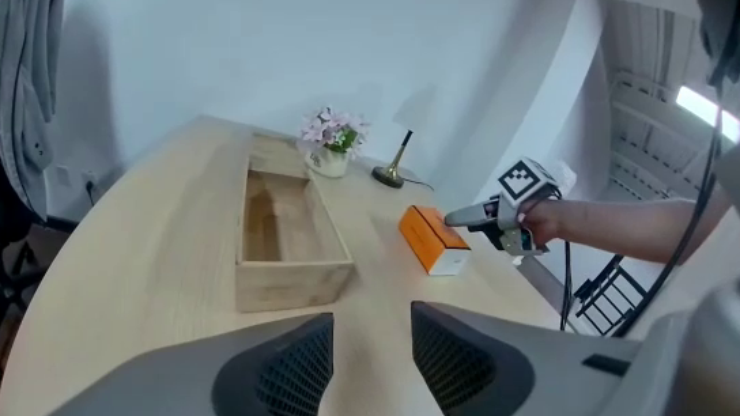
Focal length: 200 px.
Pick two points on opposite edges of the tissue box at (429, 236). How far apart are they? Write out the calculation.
Real span ≈ 17.3 cm
Endpoints: (407, 210), (459, 273)
Apparent span = sqrt((459 - 407)^2 + (273 - 210)^2) = 82 px
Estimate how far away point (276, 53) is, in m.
0.56
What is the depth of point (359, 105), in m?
0.78
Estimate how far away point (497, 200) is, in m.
0.31
